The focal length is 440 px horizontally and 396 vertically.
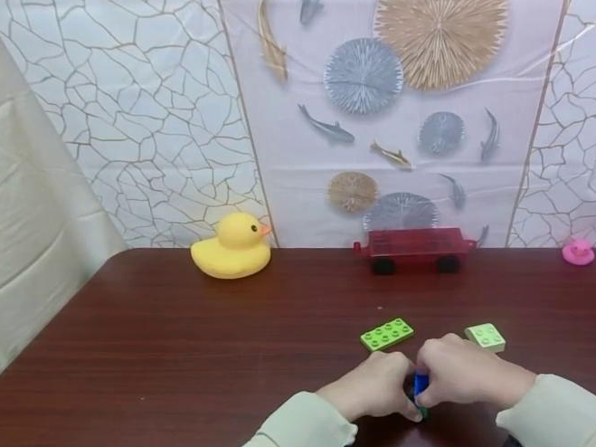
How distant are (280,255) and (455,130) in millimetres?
370

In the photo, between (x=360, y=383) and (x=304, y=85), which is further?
(x=304, y=85)

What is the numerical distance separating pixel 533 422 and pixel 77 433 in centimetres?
46.6

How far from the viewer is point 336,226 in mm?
734

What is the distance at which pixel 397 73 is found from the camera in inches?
21.62

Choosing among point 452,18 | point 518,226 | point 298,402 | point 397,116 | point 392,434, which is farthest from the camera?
point 518,226

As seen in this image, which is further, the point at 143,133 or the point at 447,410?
the point at 143,133

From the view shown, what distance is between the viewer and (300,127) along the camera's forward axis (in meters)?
0.625

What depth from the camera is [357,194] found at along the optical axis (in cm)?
67.8

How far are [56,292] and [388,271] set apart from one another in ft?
1.639

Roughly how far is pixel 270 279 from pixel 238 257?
0.214ft

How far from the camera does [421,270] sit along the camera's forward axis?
669 millimetres

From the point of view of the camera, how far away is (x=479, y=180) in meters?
0.623

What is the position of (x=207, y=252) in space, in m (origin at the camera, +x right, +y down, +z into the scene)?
(-0.138, 0.051, 0.713)

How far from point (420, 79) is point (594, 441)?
0.467 meters

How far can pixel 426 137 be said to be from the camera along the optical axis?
0.594m

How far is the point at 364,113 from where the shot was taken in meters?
0.589

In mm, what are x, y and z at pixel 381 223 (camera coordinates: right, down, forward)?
(136, -1, 703)

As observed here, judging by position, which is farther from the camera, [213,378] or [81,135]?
[81,135]

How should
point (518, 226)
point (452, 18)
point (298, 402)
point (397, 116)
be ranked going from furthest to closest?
point (518, 226)
point (397, 116)
point (452, 18)
point (298, 402)

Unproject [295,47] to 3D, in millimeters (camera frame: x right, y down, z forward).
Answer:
(-1, -235, 559)

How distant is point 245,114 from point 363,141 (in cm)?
16.6

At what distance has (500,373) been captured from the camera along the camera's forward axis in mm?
332
